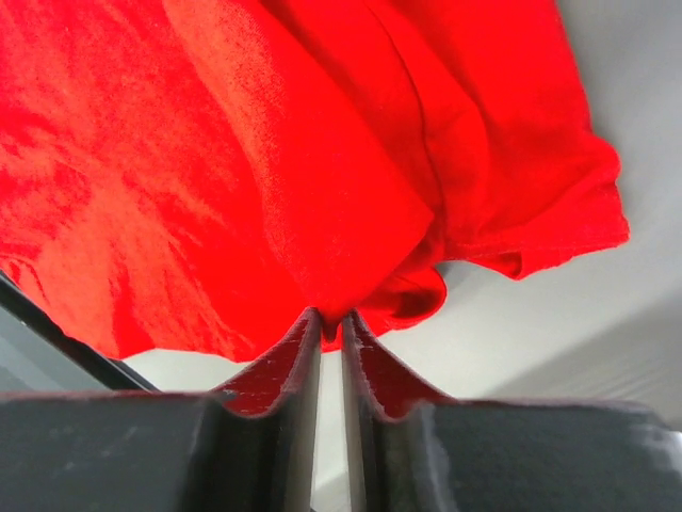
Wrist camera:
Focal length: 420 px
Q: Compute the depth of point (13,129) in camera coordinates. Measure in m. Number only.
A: 0.236
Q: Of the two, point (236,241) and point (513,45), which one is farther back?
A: point (236,241)
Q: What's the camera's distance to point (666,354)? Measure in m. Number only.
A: 0.192
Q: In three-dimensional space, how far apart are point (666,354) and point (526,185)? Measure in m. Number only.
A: 0.108
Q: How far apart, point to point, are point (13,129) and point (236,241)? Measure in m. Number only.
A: 0.145
